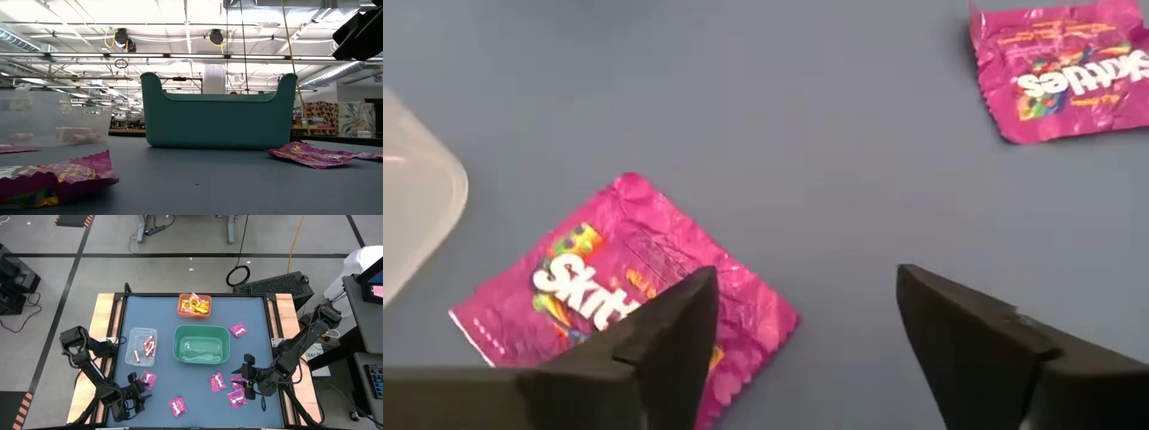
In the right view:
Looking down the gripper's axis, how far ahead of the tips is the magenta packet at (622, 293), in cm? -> about 1.8 cm
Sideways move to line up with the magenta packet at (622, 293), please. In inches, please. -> 2.4 in to the left
